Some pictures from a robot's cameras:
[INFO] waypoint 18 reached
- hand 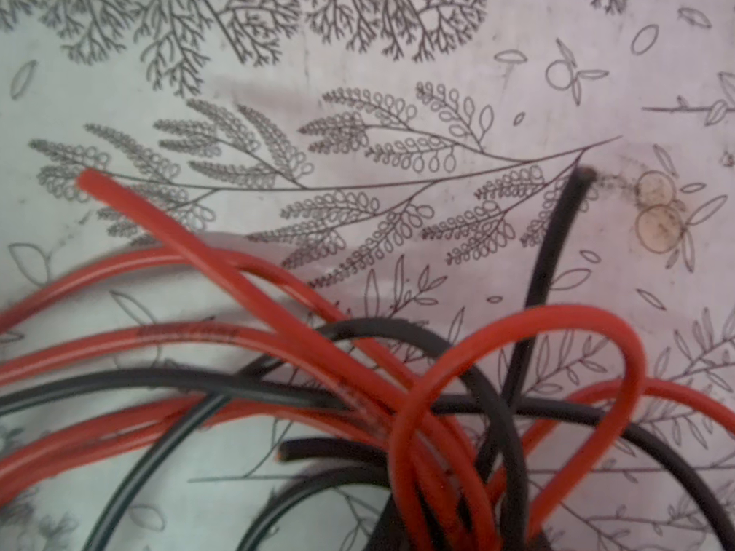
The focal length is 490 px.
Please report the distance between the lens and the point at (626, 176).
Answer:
About 9.3 centimeters.
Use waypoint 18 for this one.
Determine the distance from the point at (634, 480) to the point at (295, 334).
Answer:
About 7.5 centimeters.
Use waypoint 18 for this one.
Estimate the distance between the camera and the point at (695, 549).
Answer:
About 9.7 centimeters.
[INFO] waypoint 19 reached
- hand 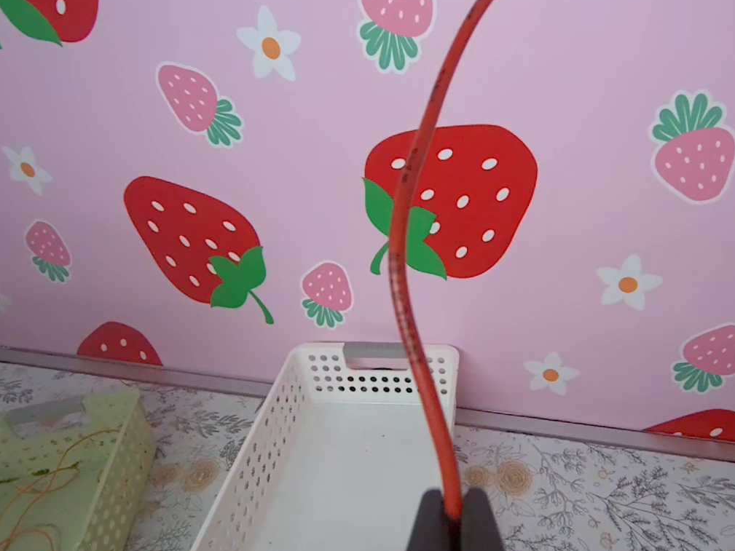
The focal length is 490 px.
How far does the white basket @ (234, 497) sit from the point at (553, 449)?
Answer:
About 33.7 centimeters.
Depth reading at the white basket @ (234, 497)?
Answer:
About 51.2 centimeters.
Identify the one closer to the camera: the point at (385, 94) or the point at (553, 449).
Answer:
The point at (385, 94).
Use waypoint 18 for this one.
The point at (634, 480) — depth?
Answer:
About 9.7 centimeters.
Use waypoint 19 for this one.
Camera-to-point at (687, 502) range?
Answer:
About 46.5 centimeters.
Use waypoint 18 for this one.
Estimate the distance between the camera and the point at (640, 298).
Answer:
About 9.5 centimeters.
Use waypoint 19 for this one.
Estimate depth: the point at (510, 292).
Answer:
About 52.1 centimeters.
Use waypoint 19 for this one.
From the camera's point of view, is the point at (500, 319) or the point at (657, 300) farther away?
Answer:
The point at (500, 319).
